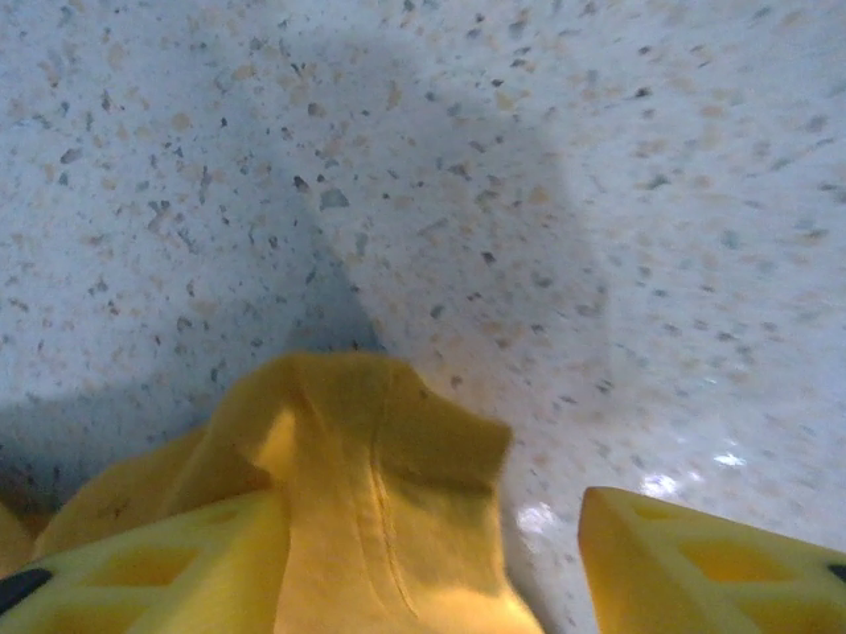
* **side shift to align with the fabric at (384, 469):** Left 0.9 cm.
